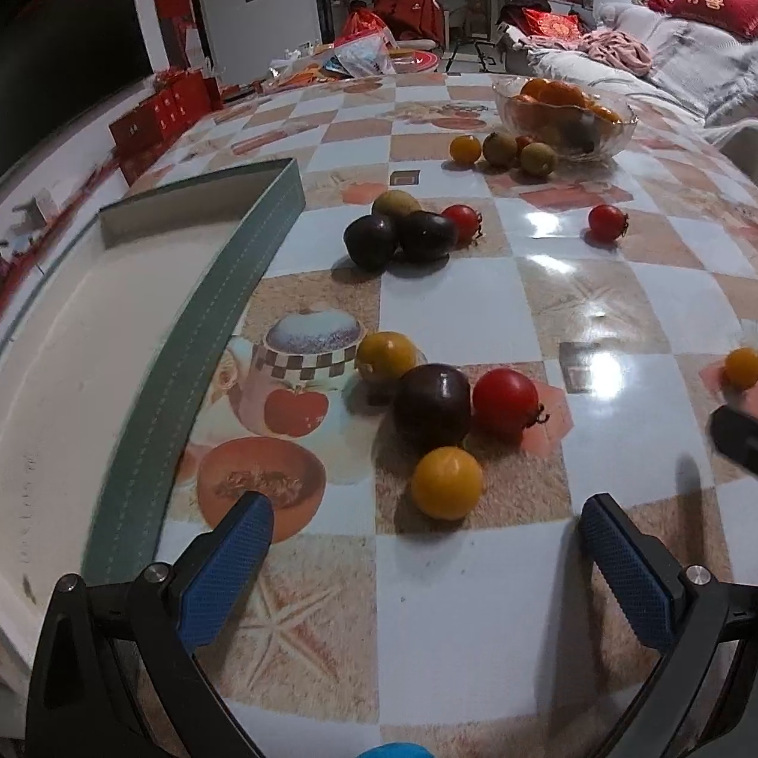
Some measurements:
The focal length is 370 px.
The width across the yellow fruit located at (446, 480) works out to 20 millimeters.
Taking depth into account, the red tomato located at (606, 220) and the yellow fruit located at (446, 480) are 170 millimeters apart.
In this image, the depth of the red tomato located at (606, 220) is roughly 175 millimeters.
